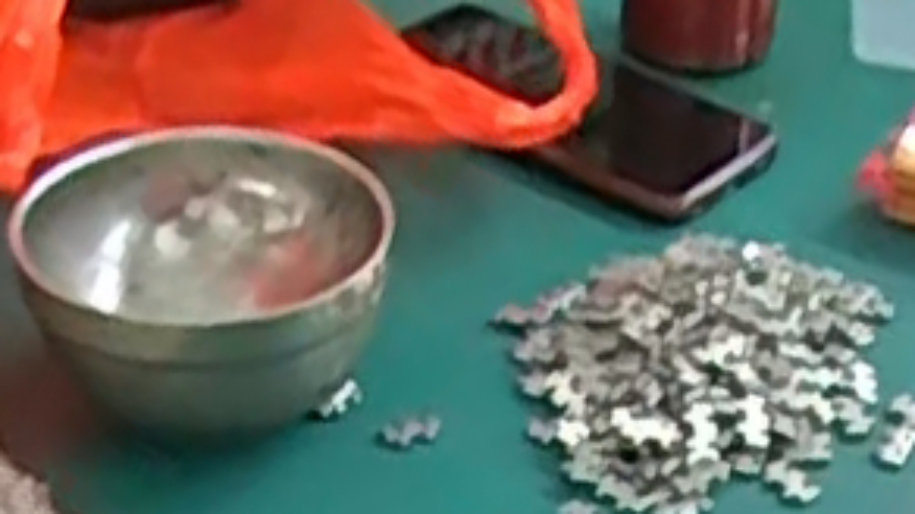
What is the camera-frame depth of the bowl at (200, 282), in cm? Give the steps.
Opposite edges: (6, 236), (394, 236)
Real size across the view ≈ 11.8 cm
Size in the image = 394 − 6 = 388 px
Focal length ≈ 1850 px
Distance = focal length × real size ÷ size in the image = 1850 × 11.8 ÷ 388 = 56.3 cm
